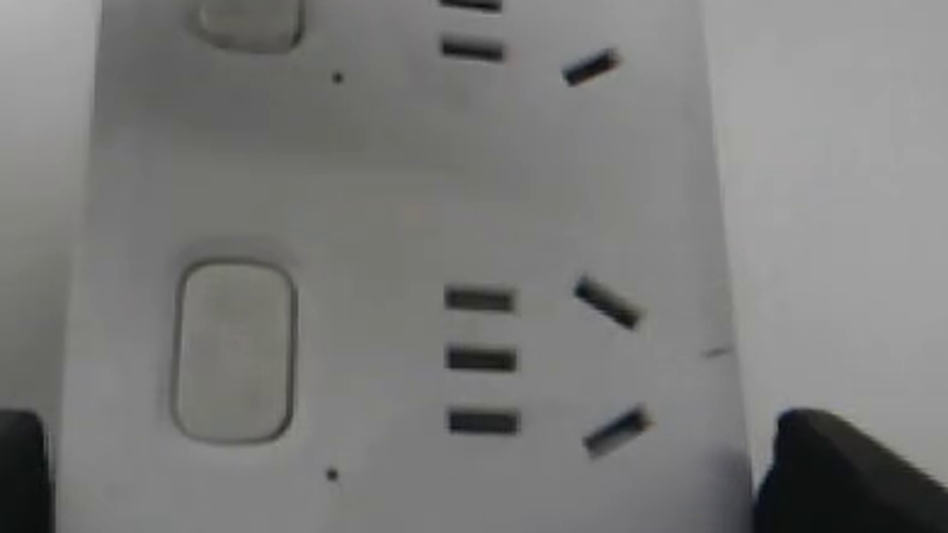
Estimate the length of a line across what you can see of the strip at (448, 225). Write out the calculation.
Actual span ≈ 6.9 cm
Opposite edges: (83, 225), (721, 225)
Apparent span = 721 - 83 = 638 px
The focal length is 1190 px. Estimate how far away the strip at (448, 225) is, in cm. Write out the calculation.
Depth = focal length × actual span / apparent span = 1190 × 6.9 / 638 = 12.9 cm
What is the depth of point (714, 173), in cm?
13.6
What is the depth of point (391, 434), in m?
0.116
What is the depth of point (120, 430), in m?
0.111
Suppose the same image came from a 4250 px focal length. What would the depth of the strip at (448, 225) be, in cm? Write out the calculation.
Depth = focal length × actual span / apparent span = 4250 × 6.9 / 638 = 46.0 cm
